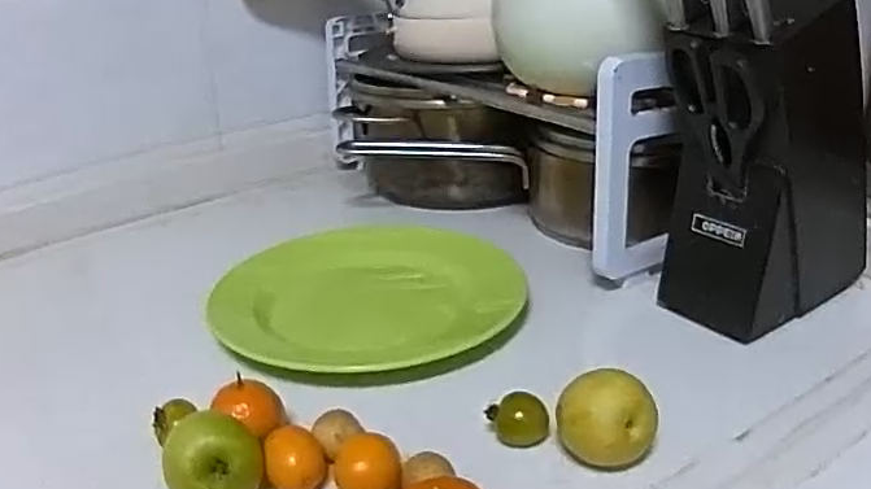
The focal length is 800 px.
(1) From the camera's view, the green apple is on which side of the black knife block at pixel (762, 205): right or left?
Solution: Left.
(2) Claim one: the black knife block at pixel (762, 205) sits left of the green apple. Claim two: the black knife block at pixel (762, 205) sits right of the green apple. Which claim is false, the first claim or the second claim?
Solution: The first claim.
(3) When a scanner sweeps this picture from top to bottom, does it reach the black knife block at pixel (762, 205) earlier than the green apple?
Solution: Yes.
